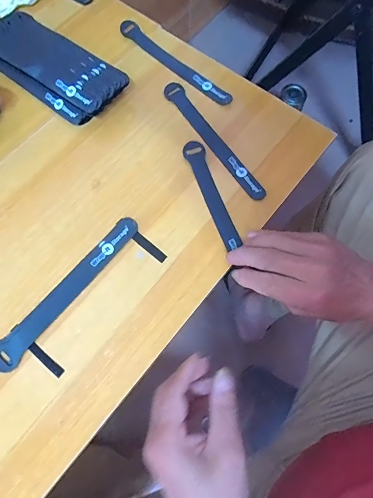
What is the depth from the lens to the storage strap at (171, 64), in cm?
47.3
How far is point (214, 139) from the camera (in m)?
0.43
